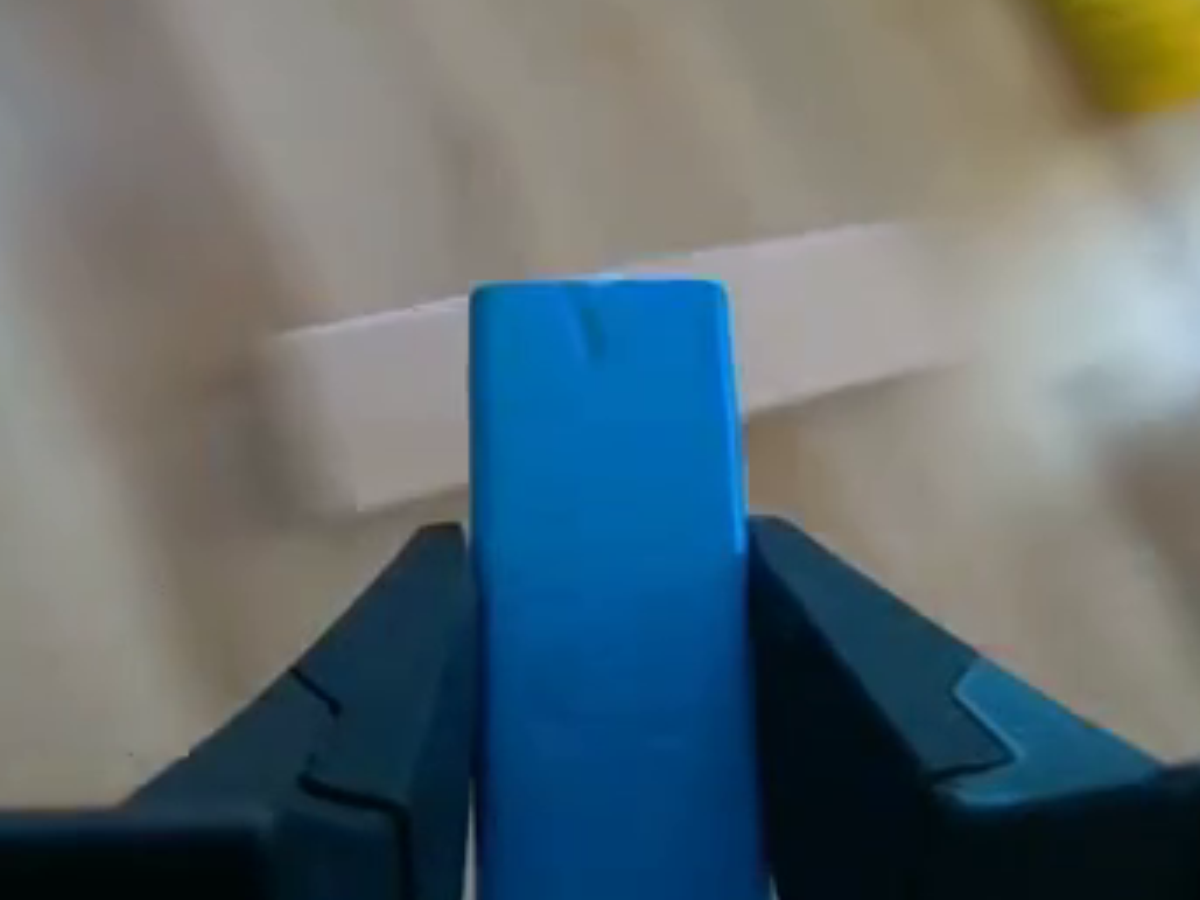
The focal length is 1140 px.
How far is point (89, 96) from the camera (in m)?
0.19
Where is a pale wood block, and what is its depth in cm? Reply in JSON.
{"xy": [837, 295], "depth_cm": 22.5}
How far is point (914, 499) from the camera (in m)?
0.22
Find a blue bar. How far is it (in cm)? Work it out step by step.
Position in the image: (620, 849)
Edge pixels: (485, 647), (747, 643)
Size in pixels = √((747 − 485)² + (647 − 643)²) = 262 px
Physical size ≈ 2.0 cm
Depth = focal length × physical size / size in pixels = 1140 × 2.0 / 262 = 8.7 cm
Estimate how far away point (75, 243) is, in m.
0.19
